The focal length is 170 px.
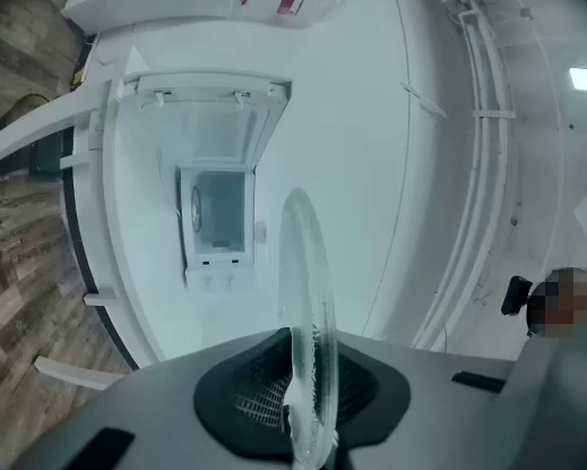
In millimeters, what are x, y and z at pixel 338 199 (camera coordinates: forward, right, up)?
(1007, 272, 213)

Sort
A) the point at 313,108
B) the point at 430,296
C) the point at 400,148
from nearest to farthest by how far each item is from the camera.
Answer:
the point at 313,108 < the point at 400,148 < the point at 430,296

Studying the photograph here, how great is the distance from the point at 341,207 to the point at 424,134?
41.75 inches

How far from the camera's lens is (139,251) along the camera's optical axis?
10.43 inches

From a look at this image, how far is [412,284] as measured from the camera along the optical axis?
5.129 feet

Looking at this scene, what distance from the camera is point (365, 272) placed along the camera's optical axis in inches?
49.64

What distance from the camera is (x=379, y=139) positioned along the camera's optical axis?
0.999 metres

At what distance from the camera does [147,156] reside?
0.904 feet

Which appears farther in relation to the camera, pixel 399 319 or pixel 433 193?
pixel 399 319

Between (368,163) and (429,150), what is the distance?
766mm

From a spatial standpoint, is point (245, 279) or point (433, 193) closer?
point (245, 279)

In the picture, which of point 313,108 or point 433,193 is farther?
point 433,193

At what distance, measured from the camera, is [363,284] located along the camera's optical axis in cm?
129.3

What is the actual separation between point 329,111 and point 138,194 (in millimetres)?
984

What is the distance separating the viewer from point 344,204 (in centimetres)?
102.8

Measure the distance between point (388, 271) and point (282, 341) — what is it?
1538mm

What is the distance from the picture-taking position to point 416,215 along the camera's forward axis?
51.53 inches

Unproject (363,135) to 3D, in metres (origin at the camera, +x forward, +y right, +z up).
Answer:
(0.953, 0.434, 0.625)

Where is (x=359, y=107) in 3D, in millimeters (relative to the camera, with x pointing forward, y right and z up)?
(893, 401, 793)

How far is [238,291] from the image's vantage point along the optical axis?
584mm

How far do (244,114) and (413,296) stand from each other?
2.186 metres

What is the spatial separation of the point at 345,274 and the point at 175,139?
3.920ft

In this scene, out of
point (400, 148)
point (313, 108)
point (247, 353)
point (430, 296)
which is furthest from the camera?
point (430, 296)
